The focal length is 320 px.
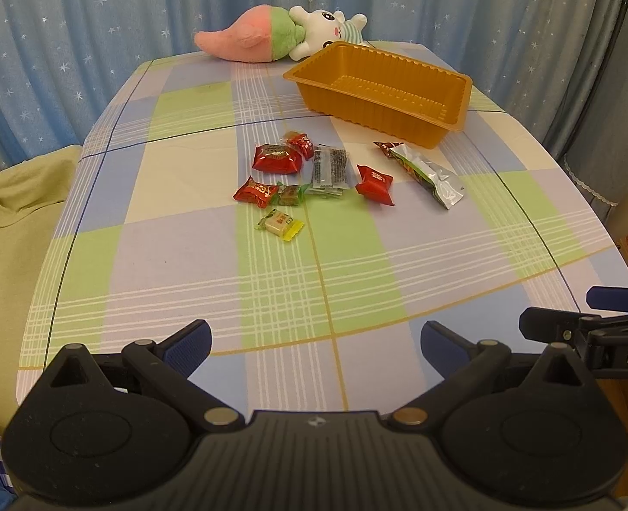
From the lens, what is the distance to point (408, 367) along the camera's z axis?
0.261 m

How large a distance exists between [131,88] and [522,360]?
31.48 inches

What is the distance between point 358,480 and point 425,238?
0.328 meters

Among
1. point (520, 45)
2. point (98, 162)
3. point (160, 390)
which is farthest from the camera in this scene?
point (520, 45)

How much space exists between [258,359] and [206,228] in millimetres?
161

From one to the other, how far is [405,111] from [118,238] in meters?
0.398

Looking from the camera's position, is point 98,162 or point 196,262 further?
point 98,162

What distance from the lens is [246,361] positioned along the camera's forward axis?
0.867 feet

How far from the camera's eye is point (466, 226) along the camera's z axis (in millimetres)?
358

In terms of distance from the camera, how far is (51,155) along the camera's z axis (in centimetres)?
74.2

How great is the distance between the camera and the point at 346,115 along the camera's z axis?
46.4cm

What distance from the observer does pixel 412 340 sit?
0.276m

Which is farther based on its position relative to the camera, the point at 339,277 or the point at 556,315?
the point at 339,277

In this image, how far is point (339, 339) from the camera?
0.277 meters

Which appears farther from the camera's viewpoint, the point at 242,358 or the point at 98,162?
the point at 98,162

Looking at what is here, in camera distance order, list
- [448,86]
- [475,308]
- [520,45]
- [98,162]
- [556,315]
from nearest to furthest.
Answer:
1. [556,315]
2. [475,308]
3. [98,162]
4. [448,86]
5. [520,45]

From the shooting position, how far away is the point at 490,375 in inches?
2.90

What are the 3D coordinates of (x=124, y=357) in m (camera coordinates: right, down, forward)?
(-0.056, 0.031, 0.081)

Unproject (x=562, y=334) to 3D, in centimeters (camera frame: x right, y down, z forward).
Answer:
(13.2, 4.3, 13.1)

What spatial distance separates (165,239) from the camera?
337mm

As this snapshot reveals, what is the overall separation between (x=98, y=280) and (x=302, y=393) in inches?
9.92

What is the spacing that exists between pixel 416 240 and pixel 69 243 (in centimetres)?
42.9

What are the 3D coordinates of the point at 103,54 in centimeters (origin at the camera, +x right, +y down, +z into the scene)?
(-62.0, -58.1, 65.6)
